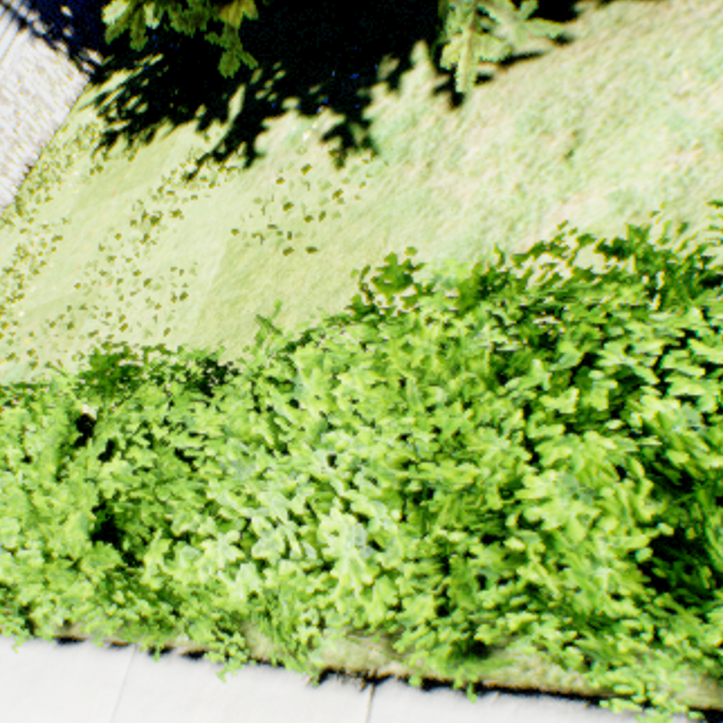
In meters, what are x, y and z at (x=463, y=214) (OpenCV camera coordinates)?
(0.74, -1.14, 5.94)

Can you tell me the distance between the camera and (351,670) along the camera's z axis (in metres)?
3.78

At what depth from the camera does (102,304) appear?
8152 millimetres

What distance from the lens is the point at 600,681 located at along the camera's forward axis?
3016mm

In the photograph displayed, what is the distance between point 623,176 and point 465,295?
3.16 meters

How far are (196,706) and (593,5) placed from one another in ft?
21.6

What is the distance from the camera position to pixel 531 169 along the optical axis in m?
5.89

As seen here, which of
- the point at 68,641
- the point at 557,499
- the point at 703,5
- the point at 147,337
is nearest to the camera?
the point at 557,499

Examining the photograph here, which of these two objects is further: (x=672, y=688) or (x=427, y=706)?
(x=427, y=706)

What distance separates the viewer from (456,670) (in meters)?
3.37

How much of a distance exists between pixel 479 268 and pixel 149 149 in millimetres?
9162

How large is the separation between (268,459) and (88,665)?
10.3ft

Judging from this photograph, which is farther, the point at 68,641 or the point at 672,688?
the point at 68,641

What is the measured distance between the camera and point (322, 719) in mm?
3675

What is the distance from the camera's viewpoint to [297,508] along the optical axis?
2437mm

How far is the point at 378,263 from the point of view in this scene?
6062mm

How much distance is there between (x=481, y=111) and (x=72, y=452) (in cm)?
486

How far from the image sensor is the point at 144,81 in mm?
12844

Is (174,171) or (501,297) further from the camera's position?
(174,171)

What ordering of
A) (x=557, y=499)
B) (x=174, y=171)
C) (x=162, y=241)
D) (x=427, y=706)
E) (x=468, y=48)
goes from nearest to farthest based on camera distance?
(x=557, y=499), (x=427, y=706), (x=468, y=48), (x=162, y=241), (x=174, y=171)

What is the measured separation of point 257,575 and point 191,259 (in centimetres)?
577

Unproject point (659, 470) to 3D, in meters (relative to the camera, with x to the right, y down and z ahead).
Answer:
(0.76, 0.30, 2.07)

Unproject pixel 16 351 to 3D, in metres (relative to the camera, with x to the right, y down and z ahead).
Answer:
(-4.41, -0.13, 8.55)
